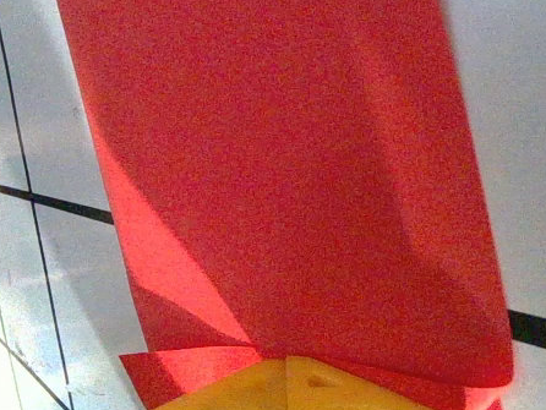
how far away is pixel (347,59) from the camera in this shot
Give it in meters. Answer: 0.070 metres.
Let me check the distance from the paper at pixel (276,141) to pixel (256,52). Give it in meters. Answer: 0.016 metres.
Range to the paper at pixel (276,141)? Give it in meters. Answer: 0.084 metres.
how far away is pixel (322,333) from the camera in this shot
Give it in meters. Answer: 0.086 metres.
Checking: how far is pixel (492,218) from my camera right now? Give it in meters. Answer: 0.060 metres.
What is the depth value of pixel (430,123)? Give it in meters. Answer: 0.063 metres.
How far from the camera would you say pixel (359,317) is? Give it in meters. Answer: 0.079 metres.
